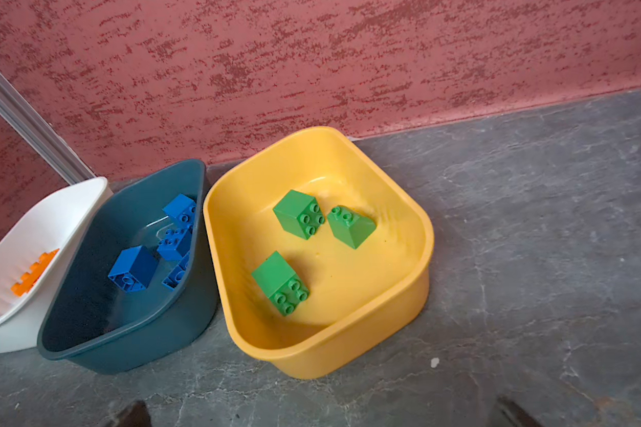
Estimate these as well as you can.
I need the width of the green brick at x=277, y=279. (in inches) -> About 1.2 in.
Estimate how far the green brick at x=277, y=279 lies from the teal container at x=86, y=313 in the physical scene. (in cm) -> About 23.0 cm.
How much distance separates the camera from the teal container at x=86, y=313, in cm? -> About 37.4 cm.
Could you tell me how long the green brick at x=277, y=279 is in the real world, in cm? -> About 4.8 cm.
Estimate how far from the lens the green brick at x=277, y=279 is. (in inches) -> About 12.0 in.
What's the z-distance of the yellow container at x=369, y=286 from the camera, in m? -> About 0.303 m.
